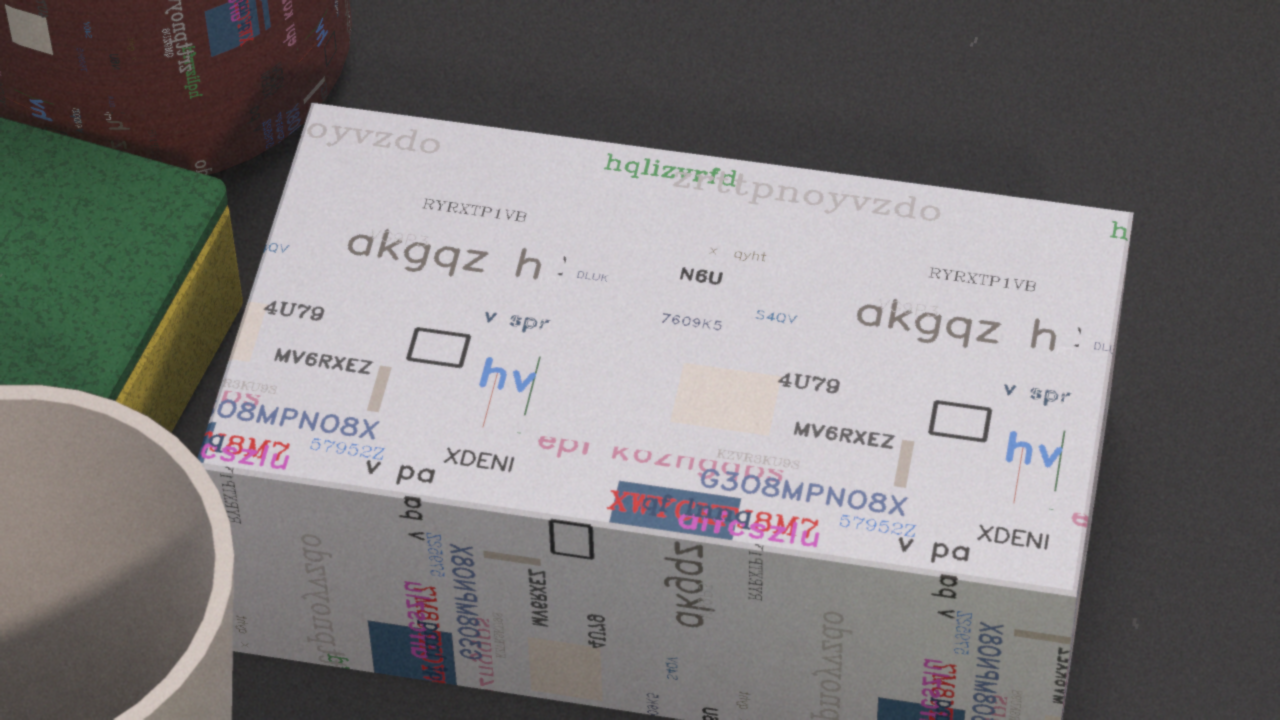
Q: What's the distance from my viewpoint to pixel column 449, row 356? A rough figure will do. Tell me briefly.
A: Maybe 0.74 m.
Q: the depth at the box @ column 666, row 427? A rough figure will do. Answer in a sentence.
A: I'd say 0.73 m.
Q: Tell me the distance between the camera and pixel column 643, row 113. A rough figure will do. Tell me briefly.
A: Somewhere near 0.86 m.
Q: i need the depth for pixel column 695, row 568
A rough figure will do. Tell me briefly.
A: 0.72 m or so.
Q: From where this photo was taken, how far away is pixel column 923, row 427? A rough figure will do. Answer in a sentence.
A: I'd say 0.73 m.
